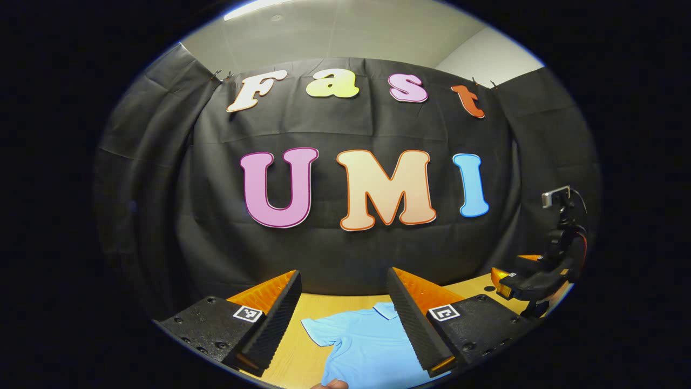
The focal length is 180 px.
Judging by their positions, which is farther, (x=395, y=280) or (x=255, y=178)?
(x=255, y=178)

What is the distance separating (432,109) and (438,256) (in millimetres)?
693

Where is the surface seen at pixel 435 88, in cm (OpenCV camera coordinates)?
(45.7, -62.5, 62.5)

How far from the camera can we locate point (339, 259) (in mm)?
553

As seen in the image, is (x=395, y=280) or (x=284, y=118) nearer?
(x=395, y=280)

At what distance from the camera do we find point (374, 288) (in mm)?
548

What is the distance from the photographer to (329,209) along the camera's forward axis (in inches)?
22.12

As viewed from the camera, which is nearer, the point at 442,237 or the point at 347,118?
the point at 442,237

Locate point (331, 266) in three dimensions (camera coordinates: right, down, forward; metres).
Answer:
(-0.048, 0.275, 0.554)

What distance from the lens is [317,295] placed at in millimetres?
552

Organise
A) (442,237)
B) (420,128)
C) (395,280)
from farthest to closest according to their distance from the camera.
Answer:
(420,128)
(442,237)
(395,280)

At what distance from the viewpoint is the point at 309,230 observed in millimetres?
560

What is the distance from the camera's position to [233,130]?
0.624m

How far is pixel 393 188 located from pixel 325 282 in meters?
0.452

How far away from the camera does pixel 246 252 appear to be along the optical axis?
0.571m

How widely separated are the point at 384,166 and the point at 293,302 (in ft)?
1.778

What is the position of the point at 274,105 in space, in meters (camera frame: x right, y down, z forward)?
(-0.325, -0.474, 0.638)

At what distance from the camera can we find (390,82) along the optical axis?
66.0 centimetres

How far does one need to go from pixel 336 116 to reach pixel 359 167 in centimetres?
26.9

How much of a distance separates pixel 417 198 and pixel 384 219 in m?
0.141

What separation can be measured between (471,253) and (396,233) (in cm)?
35.5

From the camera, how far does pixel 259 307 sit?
0.239ft

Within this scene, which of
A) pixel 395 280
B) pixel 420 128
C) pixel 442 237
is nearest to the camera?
pixel 395 280
